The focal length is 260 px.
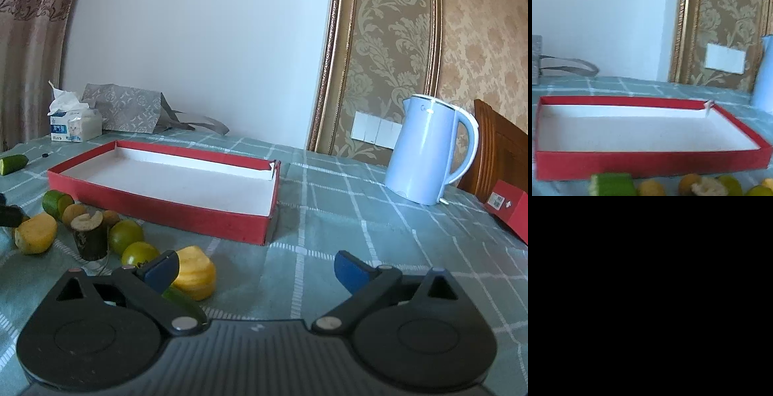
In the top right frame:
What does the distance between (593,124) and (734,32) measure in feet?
2.409

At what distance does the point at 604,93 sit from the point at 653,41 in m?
0.425

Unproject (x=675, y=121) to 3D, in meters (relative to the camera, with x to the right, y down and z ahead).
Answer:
(0.041, 0.041, 0.453)

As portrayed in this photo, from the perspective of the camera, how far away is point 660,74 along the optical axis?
3.077ft

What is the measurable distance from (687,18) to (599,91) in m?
0.443

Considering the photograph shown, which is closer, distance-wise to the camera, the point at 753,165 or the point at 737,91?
the point at 753,165

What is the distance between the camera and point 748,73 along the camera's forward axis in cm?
99.1

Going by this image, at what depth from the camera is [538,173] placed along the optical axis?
22.5 cm

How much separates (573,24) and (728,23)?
54.3 centimetres

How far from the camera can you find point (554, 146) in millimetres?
299

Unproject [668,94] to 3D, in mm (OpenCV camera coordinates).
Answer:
(40, -9, 653)

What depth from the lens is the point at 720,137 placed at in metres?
0.420

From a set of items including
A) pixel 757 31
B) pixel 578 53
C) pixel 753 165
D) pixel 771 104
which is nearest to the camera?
pixel 753 165

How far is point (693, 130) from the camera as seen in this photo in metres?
0.430

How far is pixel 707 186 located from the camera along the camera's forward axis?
0.220 m

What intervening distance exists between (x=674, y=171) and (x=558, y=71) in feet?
1.688

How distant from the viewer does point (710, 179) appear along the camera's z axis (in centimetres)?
23.1

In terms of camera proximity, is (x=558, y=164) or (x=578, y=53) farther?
(x=578, y=53)

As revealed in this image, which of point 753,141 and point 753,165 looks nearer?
point 753,165

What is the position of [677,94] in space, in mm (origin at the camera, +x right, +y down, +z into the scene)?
(65, -11, 675)

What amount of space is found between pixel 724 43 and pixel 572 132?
73.3 cm

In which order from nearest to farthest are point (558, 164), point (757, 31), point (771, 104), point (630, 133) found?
point (558, 164), point (630, 133), point (771, 104), point (757, 31)

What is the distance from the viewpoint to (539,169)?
0.223 m
